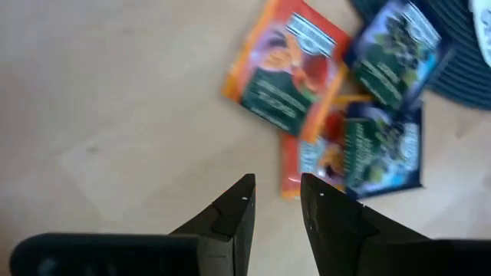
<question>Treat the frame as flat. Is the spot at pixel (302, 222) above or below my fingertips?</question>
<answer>The spot at pixel (302, 222) appears below the fingertips in the frame.</answer>
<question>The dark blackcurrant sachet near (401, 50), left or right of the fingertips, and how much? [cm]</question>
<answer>From here, 9 cm to the right.</answer>
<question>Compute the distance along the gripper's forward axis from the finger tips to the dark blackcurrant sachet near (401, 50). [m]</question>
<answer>The dark blackcurrant sachet near (401, 50): 0.08 m.</answer>
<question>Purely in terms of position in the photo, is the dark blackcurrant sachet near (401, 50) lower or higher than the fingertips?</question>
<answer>The dark blackcurrant sachet near (401, 50) is higher in the photo.</answer>
